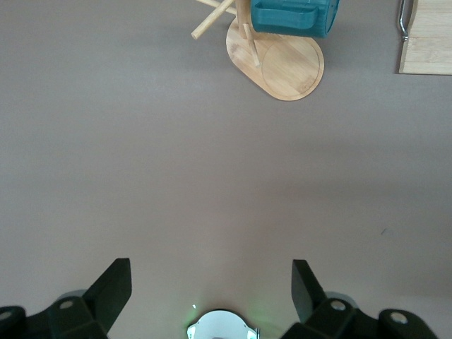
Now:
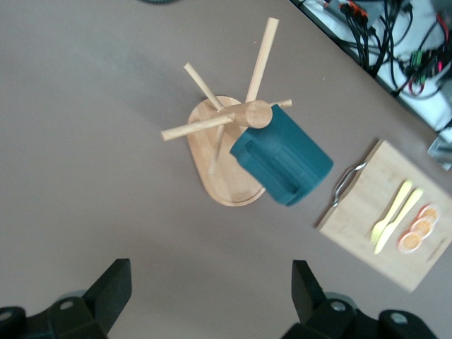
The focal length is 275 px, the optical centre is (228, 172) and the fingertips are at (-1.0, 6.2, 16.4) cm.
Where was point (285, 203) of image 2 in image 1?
[308, 28]
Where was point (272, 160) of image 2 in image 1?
[283, 3]
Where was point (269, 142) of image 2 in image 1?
out of view
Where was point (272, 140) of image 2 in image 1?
out of view
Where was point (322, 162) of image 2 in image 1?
out of view
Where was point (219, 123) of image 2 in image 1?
[227, 5]
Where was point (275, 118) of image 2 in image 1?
out of view
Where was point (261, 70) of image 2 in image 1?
out of view
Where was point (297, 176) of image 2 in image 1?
[309, 1]
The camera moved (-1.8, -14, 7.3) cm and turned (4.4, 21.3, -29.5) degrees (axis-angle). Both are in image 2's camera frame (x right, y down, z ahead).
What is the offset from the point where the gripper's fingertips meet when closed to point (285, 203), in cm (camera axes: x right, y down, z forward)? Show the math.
In image 1: (308, 28)
Lens distortion: small
With the camera's turn undone = (308, 28) rotated by (-4.4, -21.3, 29.5) degrees = (256, 90)
Parallax in y = 90 - 203 = -113 px
Pixels from centre = 90 - 172 = -82 px
Depth = (focal length × move down - pixels from centre × move ahead) / parallax = (275 × (-14) - (-82) × 7.3) / (-113) = (-3850 - (-598.6)) / (-113) = -3251.4 / (-113) = 28.8 cm
Right of the camera = (x - centre x) × depth / focal length = (285 - 228) × 28.8 / 275 = 6.0 cm
Down from the camera = (y - centre y) × depth / focal length = (203 - 172) × 28.8 / 275 = 3.2 cm
Offset = (right, down, depth) - fingertips = (6.0, 3.2, 28.8) - (-1.0, 6.2, 16.4) = (7.0, -3.0, 12.4) cm
If I closed now, would that point be between the fingertips? no
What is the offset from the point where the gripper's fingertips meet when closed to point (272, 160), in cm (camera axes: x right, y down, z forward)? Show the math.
In image 1: (283, 3)
Lens distortion: small
With the camera's turn undone = (283, 3) rotated by (-4.4, -21.3, 29.5) degrees = (249, 58)
Parallax in y = 58 - 160 = -102 px
Pixels from centre = 58 - 172 = -114 px
Depth = (focal length × move down - pixels from centre × move ahead) / parallax = (275 × (-14) - (-114) × 7.3) / (-102) = (-3850 - (-832.2)) / (-102) = -3017.8 / (-102) = 29.6 cm
Right of the camera = (x - centre x) × depth / focal length = (272 - 228) × 29.6 / 275 = 4.7 cm
Down from the camera = (y - centre y) × depth / focal length = (160 - 172) × 29.6 / 275 = -1.3 cm
Offset = (right, down, depth) - fingertips = (4.7, -1.3, 29.6) - (-1.0, 6.2, 16.4) = (5.7, -7.5, 13.2) cm
If I closed now, would that point be between the fingertips? no
